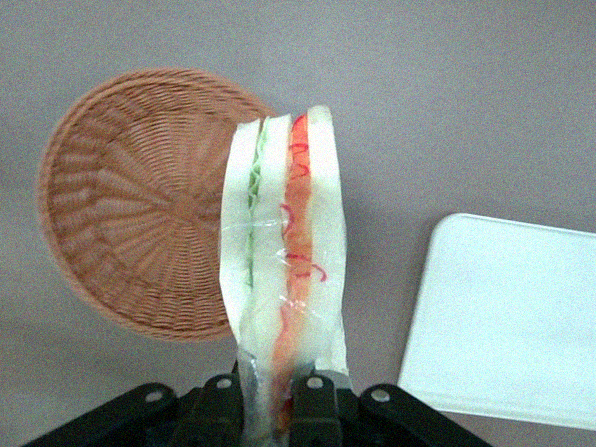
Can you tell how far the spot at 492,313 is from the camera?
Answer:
49.1 cm
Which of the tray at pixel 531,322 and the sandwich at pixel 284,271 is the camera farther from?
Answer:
the tray
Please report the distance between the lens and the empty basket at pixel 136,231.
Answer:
46.6 cm
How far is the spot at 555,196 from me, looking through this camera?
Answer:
46.0 cm
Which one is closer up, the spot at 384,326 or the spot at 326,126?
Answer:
the spot at 326,126
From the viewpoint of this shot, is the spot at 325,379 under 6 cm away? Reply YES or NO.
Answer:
NO
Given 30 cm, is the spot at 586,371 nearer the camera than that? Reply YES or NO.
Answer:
NO
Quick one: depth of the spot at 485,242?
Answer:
47.2 cm
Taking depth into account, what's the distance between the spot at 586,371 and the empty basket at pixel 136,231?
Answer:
60.5 cm
